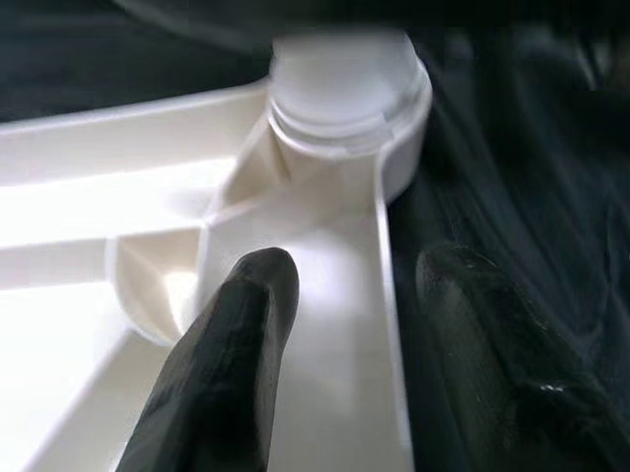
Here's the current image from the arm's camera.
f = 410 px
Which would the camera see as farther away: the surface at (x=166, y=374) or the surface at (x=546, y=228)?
the surface at (x=546, y=228)
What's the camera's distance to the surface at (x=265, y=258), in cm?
around 8.9 centimeters
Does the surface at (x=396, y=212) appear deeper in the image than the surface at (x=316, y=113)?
yes
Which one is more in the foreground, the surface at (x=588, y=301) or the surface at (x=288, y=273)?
the surface at (x=288, y=273)
